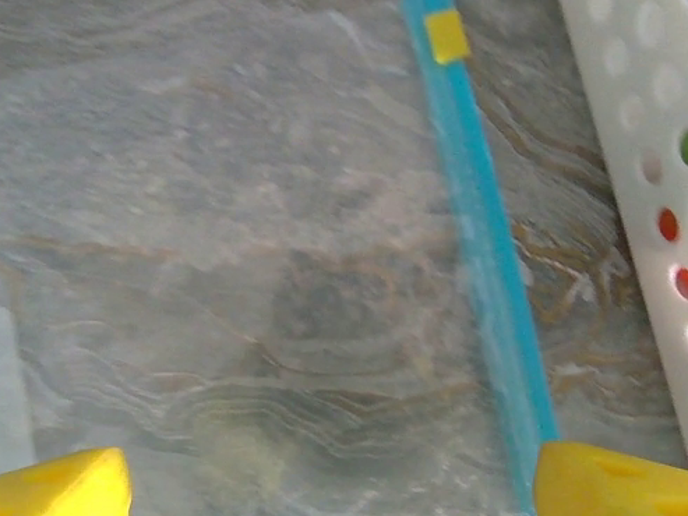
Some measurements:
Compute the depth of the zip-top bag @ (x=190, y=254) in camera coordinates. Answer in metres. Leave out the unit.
0.152

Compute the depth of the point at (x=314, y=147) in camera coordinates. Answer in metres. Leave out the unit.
0.158

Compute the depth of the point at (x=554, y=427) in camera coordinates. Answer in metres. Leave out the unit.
0.152

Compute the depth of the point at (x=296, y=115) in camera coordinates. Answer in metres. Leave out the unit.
0.158

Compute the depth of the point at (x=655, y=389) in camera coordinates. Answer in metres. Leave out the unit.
0.155

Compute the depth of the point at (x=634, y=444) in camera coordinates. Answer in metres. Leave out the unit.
0.152

